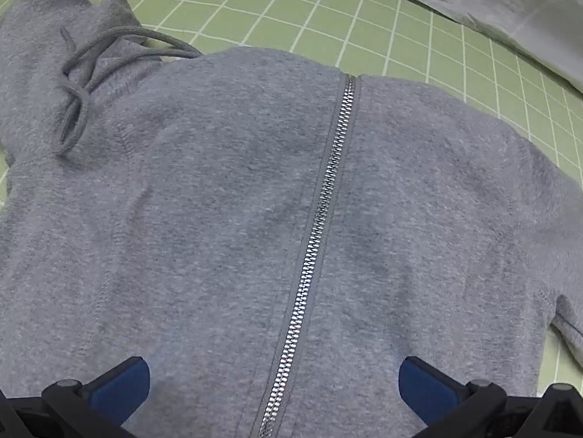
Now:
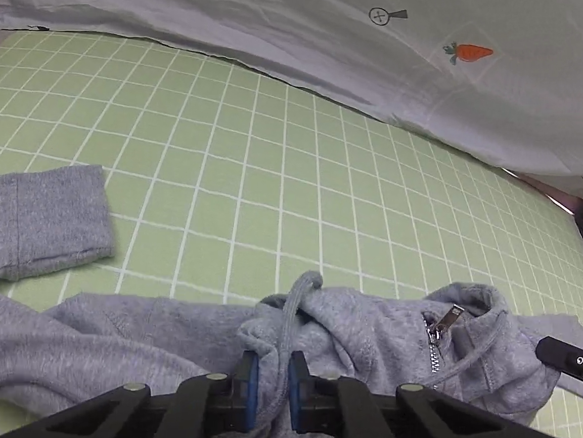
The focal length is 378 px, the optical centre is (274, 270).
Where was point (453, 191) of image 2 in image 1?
[536, 116]
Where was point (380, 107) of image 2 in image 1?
[454, 5]
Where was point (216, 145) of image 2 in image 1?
[215, 25]
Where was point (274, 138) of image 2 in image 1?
[293, 20]
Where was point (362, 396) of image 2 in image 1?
on the gripper
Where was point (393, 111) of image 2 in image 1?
[471, 12]
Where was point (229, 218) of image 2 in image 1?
hidden
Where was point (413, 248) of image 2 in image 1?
hidden
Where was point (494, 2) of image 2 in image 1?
out of view
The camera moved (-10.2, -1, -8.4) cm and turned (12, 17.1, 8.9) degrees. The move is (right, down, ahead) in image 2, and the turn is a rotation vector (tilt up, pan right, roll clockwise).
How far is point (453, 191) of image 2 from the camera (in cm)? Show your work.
In image 1: (536, 116)
Lens distortion: too large to triangulate
Depth by eye ~ 47.5 cm
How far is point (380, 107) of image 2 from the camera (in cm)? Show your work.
In image 1: (454, 5)
Lens distortion: too large to triangulate
Depth by eye ~ 50.3 cm
